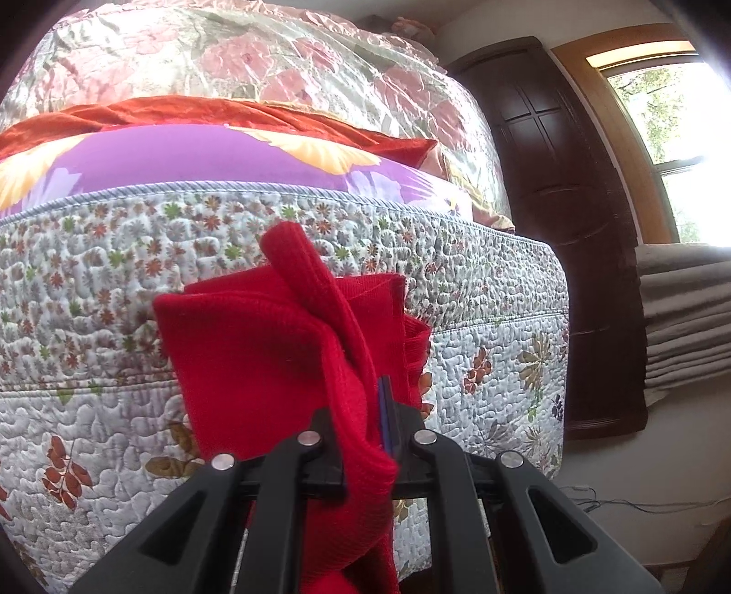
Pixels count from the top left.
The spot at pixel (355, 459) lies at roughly 7cm from the camera.
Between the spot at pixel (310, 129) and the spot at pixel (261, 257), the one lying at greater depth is the spot at pixel (310, 129).
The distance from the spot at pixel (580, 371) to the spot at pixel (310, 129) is 118cm.
